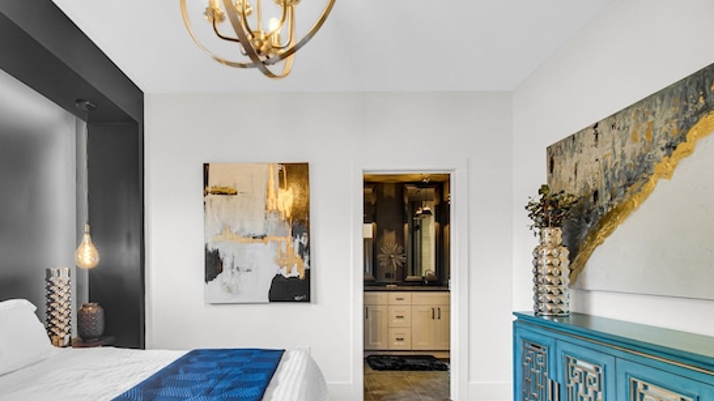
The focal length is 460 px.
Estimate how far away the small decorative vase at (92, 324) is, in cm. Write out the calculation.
Opposite edges: (91, 302), (91, 340)
Real size ≈ 28.0 cm
Apparent size = 340 - 302 = 38 px
Depth = focal length · real size / apparent size = 460 · 28.0 / 38 = 338.9 cm
